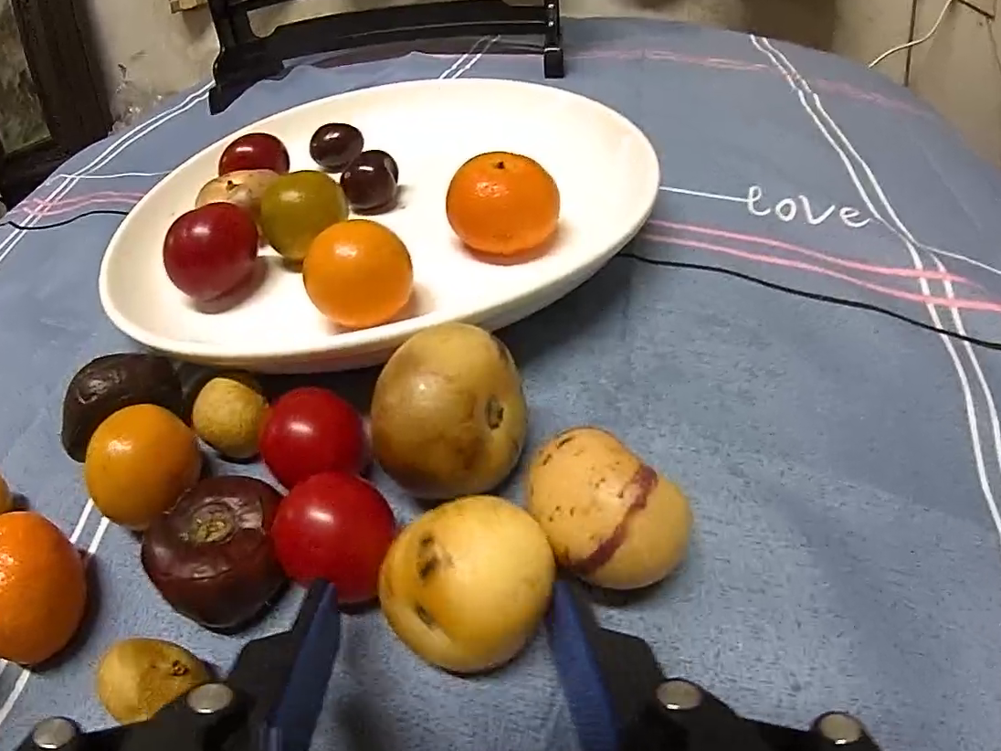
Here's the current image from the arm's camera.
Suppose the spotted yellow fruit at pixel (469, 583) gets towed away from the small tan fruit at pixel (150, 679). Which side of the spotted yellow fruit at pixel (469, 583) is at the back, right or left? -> left
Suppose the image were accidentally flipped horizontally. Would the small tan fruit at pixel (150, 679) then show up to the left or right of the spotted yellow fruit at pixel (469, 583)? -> right
